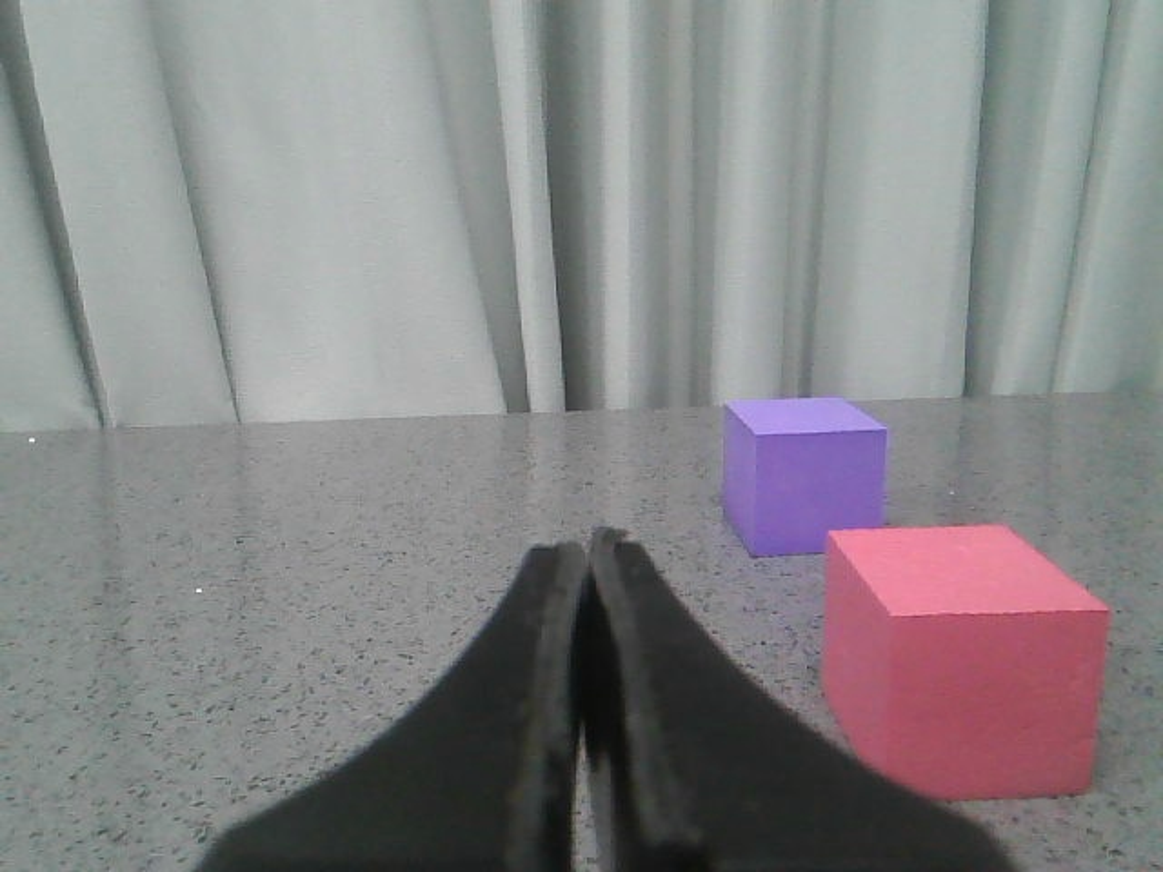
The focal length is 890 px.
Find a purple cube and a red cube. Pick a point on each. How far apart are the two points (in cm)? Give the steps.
Purple cube: at (804, 473), depth ≈ 40.6 cm
Red cube: at (965, 663), depth ≈ 24.5 cm
Offset in the image plane ≈ 3.8 cm
Depth offset = 40.6 − 24.5 = 16.1 cm
Total distance = √(offset in the image plane² + depth offset²) = √(3.8² + 16.1²) = 16.5 cm
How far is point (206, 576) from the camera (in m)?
0.411
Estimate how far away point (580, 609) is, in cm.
10.4
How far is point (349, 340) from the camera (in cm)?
66.1
